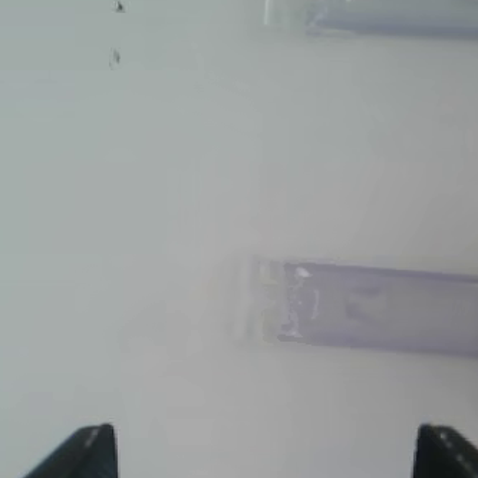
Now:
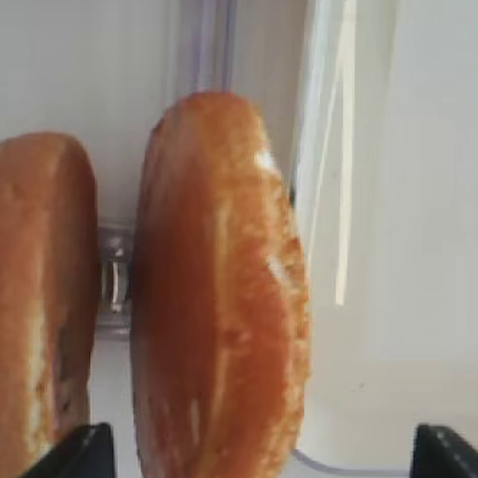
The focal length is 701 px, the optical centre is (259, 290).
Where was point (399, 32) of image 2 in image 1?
out of view
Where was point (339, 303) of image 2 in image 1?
out of view
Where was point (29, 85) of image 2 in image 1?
out of view
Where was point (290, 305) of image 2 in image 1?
out of view
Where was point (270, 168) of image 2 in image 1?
out of view
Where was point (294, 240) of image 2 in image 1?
out of view
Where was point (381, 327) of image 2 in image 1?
out of view
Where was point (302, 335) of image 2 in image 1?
out of view
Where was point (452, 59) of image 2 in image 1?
out of view
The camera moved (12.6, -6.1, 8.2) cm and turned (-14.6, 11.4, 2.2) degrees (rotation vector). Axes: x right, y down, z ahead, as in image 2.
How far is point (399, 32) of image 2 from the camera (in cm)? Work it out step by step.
Match in image 1: out of view, so can't triangulate
Estimated depth ≈ 20.6 cm
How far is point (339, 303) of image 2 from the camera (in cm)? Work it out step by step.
Match in image 1: out of view, so can't triangulate
Estimated depth ≈ 23.1 cm
